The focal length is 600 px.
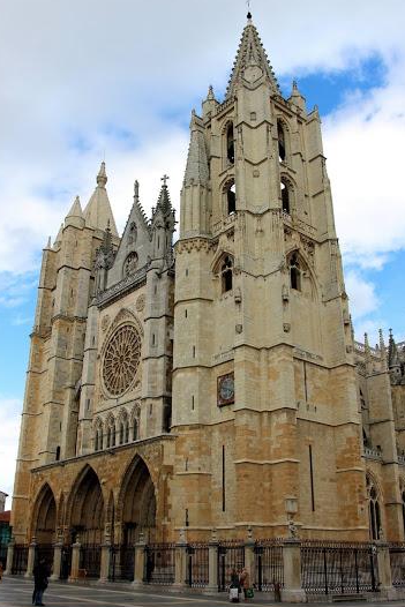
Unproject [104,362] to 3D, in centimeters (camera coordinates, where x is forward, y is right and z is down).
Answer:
(3838, -627, 379)

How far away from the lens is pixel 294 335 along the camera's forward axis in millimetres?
29781

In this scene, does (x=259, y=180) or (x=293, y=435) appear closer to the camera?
(x=293, y=435)

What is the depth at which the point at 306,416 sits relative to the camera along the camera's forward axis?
2839 centimetres

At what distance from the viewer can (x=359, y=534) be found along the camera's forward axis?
2702cm

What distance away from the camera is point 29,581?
29.4 meters

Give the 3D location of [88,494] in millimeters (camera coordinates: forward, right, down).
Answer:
(35143, -6692, 11185)

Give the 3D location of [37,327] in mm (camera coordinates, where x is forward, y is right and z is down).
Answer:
(46533, -12791, 1833)

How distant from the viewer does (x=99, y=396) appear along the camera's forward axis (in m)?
37.6

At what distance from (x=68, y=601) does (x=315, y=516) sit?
13.5 m

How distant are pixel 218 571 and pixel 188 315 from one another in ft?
44.8

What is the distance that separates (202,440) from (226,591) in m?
8.65

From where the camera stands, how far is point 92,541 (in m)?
33.8

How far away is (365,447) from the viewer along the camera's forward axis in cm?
3710

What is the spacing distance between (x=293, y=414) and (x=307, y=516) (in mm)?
4505

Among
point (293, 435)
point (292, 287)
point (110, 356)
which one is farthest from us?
point (110, 356)

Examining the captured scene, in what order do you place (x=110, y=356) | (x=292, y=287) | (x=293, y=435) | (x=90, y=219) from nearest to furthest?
1. (x=293, y=435)
2. (x=292, y=287)
3. (x=110, y=356)
4. (x=90, y=219)

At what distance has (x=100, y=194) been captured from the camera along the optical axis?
177 ft

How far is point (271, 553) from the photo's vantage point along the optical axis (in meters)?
23.5

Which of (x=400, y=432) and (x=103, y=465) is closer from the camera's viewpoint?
(x=103, y=465)

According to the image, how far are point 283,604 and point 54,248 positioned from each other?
127 feet

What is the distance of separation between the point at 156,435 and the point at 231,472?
458 cm

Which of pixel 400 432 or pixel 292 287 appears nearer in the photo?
pixel 292 287
